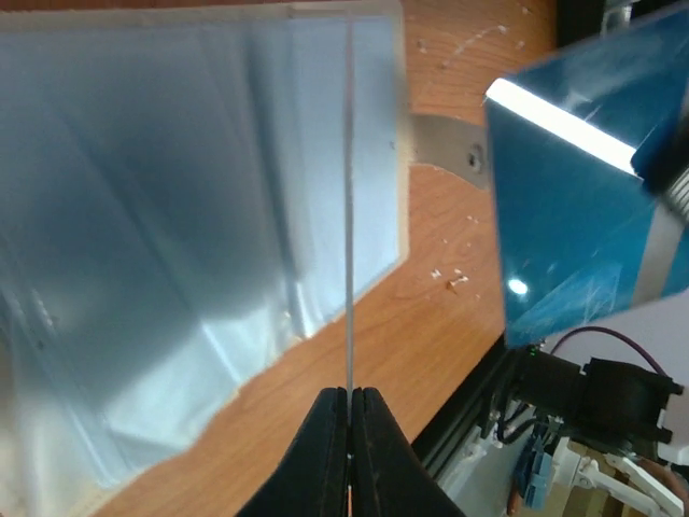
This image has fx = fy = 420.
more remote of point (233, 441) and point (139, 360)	point (233, 441)
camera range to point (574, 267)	10 cm
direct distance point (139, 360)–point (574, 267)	11 cm
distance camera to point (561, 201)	9 cm
